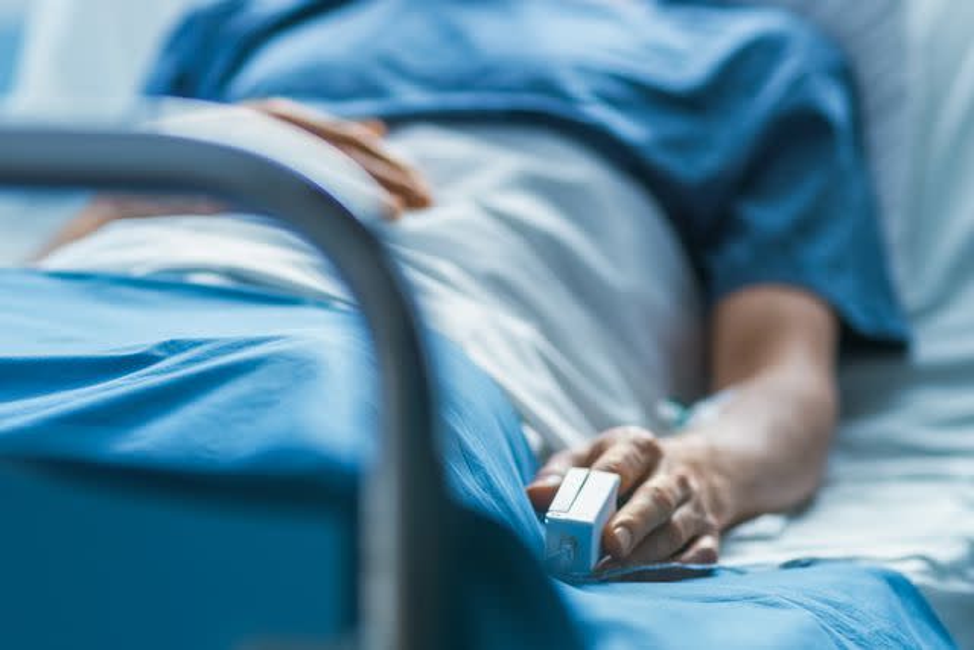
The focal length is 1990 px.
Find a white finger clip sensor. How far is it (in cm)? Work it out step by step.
Position in the image: (579, 521)
Opposite edges: (560, 574), (597, 471)
Apparent size = √((597 - 560)² + (574 - 471)²) = 109 px
Actual size ≈ 5.5 cm
Depth = focal length · actual size / apparent size = 1990 · 5.5 / 109 = 100.4 cm
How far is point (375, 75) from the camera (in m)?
1.480
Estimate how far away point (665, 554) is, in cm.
108.3
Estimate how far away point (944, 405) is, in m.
1.420
